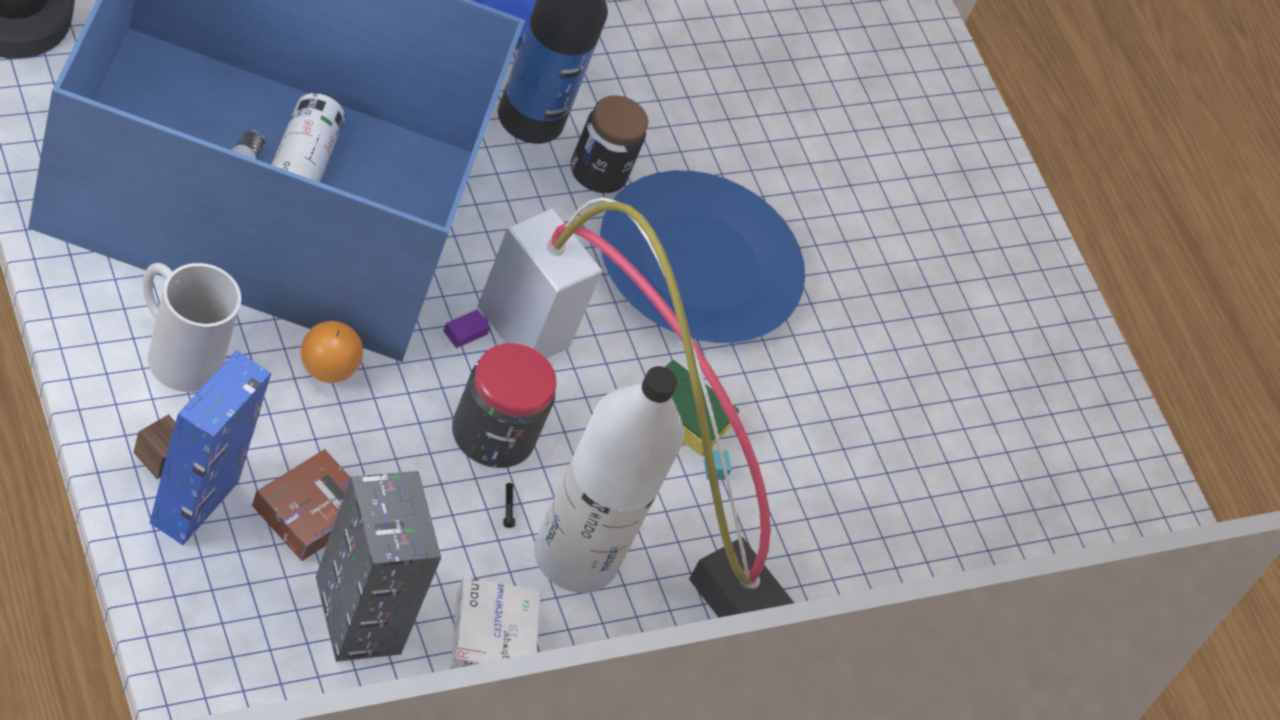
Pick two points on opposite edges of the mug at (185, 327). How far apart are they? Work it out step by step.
True span ≈ 7.9 cm
Edges: (154, 327), (233, 327)
Span in pixels = 233 - 154 = 79 px
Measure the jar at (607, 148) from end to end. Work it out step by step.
True span ≈ 10.9 cm
Edges: (590, 189), (629, 98)
Span in pixels = √((629 - 590)² + (189 - 98)²) = 99 px
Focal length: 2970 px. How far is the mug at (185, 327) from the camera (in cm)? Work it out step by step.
Distance from the camera = focal length × true span / span in pixels = 2970 × 7.9 / 79 = 297.0 cm
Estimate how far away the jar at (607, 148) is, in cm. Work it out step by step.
Distance from the camera = focal length × true span / span in pixels = 2970 × 10.9 / 99 = 327.0 cm
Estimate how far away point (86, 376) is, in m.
2.914
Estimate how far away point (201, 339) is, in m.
2.864
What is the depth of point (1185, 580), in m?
3.091
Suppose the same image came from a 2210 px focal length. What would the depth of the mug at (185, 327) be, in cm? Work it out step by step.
Distance from the camera = focal length × true span / span in pixels = 2210 × 7.9 / 79 = 221.0 cm
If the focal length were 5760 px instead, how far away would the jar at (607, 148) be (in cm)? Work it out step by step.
Distance from the camera = focal length × true span / span in pixels = 5760 × 10.9 / 99 = 634.2 cm
